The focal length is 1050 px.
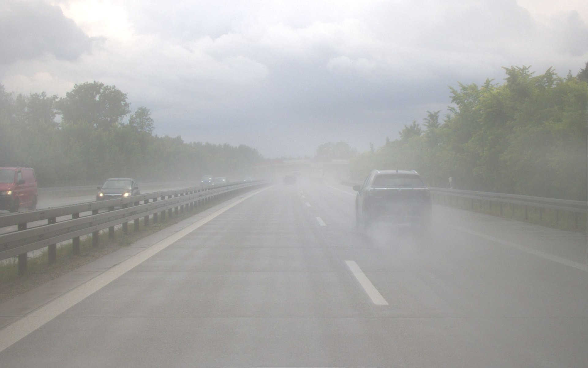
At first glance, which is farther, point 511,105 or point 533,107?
point 511,105

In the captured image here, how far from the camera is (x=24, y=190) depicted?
43069 mm

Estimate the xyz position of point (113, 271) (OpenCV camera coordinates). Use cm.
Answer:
(-262, 133, 1542)

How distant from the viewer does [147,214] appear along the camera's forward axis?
25041 millimetres

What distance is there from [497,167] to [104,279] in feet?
131

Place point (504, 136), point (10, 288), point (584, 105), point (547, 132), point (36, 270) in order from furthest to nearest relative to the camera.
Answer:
point (504, 136) → point (547, 132) → point (584, 105) → point (36, 270) → point (10, 288)

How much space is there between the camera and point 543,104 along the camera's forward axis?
45.8 meters

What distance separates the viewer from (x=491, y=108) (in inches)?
2073

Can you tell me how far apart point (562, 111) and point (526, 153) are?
7.71ft

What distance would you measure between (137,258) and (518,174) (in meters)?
32.8

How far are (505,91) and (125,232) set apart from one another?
102 ft

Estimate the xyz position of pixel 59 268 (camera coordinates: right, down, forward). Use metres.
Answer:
(-3.66, 1.38, 16.50)

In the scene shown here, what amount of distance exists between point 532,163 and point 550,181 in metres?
1.06

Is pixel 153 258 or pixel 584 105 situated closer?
pixel 153 258

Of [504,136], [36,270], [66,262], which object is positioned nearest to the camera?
[36,270]

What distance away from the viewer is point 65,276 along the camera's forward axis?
48.7 ft

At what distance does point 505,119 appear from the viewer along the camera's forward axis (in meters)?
52.9

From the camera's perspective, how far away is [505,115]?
53004 millimetres

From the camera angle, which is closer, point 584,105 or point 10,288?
point 10,288

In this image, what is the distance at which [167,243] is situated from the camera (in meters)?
21.6

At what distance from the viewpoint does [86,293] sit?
12.9 metres

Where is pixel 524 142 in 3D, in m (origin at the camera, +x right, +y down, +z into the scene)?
(10.07, -1.61, 45.40)

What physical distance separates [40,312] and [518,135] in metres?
36.4
